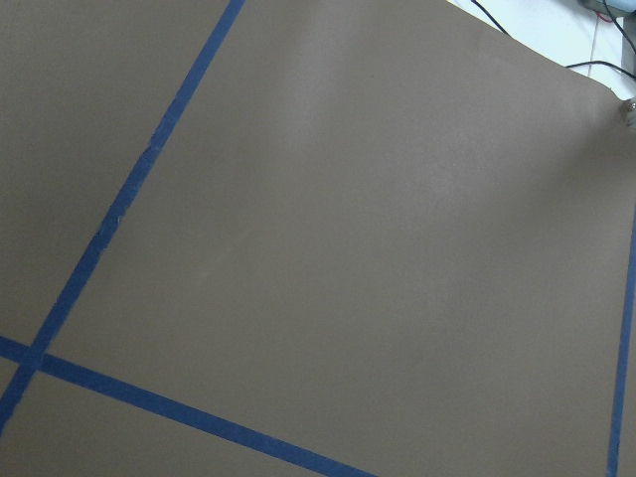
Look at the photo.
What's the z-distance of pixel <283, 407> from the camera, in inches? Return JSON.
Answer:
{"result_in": 11.3}
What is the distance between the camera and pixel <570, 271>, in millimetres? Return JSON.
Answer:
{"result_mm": 379}
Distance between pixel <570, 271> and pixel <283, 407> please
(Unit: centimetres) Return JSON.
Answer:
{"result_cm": 25.9}
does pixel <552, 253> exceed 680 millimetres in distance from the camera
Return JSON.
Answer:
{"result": false}
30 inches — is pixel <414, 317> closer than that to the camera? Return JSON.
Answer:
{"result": true}
